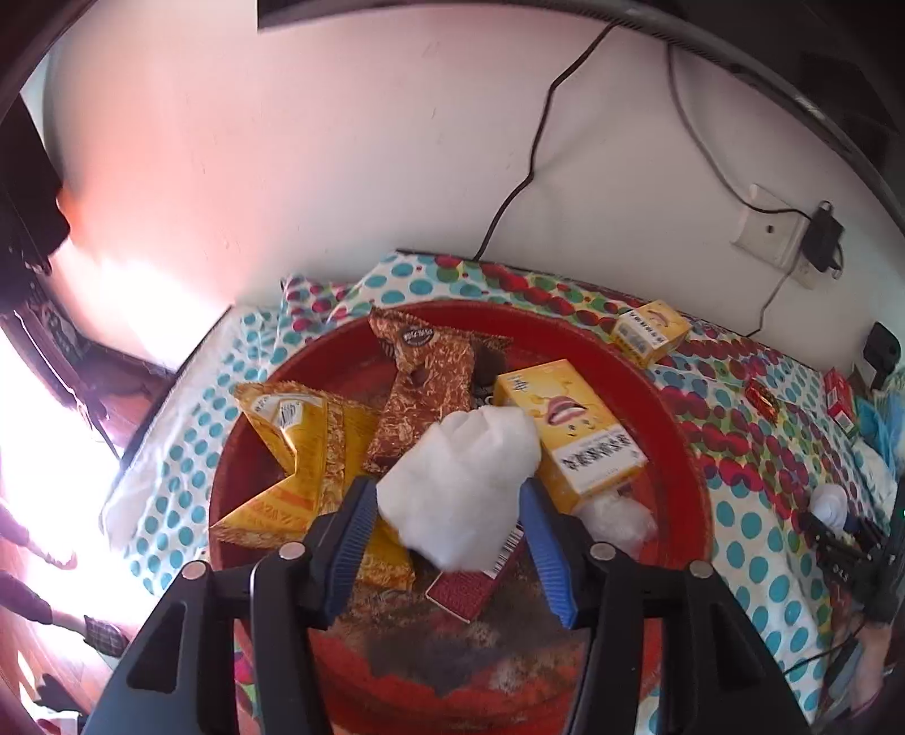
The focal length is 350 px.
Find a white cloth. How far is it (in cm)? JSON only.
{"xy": [451, 493], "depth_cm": 15.0}
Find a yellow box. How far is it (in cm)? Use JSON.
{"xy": [589, 455], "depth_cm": 16.4}
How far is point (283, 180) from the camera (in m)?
0.371
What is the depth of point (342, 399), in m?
0.221
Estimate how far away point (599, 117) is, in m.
0.239
